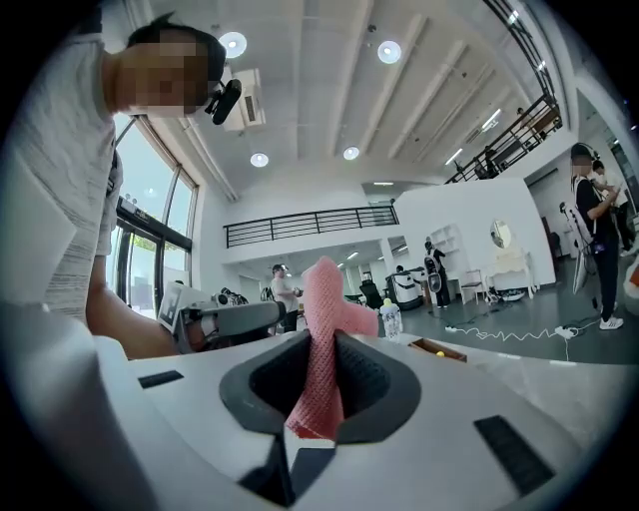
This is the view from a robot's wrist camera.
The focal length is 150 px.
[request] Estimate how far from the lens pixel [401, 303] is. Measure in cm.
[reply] Its depth is about 364.8 centimetres.
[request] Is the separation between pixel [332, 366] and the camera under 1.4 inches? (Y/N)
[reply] N
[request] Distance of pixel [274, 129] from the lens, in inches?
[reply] It's 135.1 inches away.
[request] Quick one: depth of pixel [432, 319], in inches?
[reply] The depth is 96.8 inches.
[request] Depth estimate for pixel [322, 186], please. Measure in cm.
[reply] It's 486.5 centimetres away.
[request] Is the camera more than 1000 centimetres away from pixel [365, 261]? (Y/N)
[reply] N
